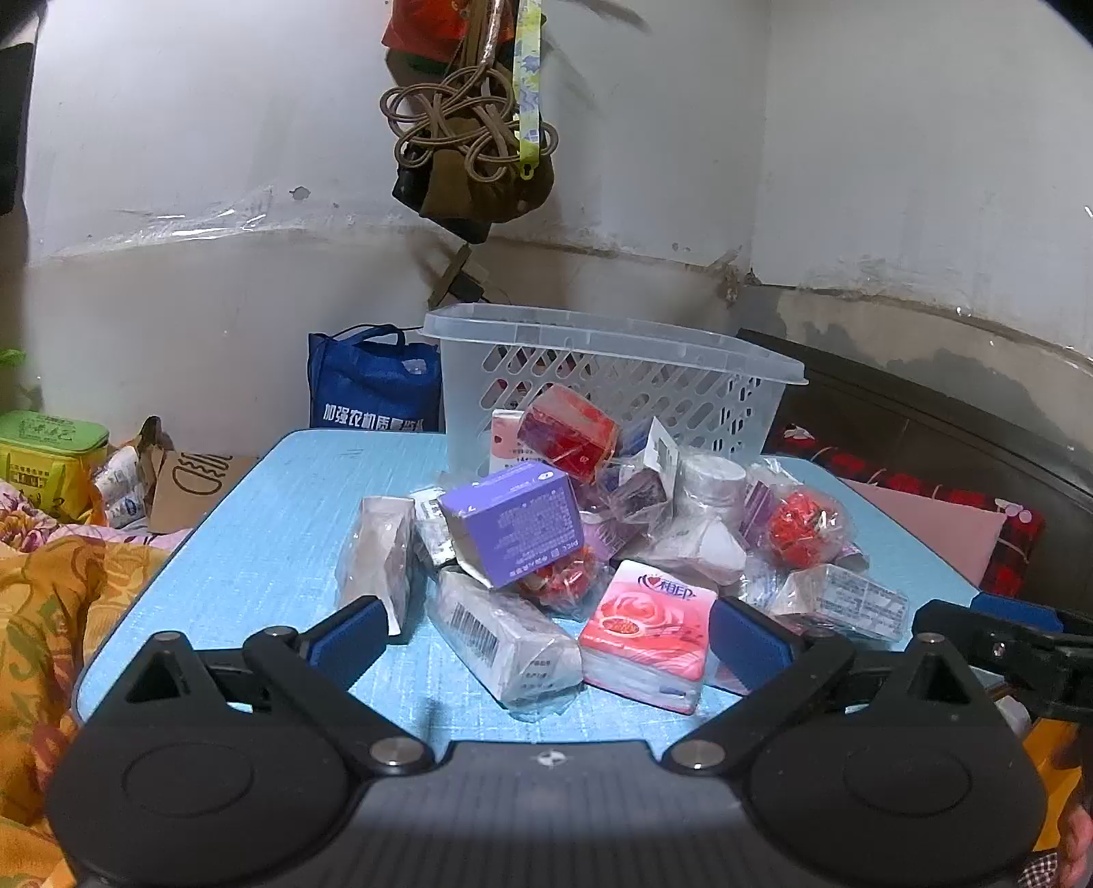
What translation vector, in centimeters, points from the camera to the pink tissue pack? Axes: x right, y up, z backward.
(4.5, -6.4, -20.9)

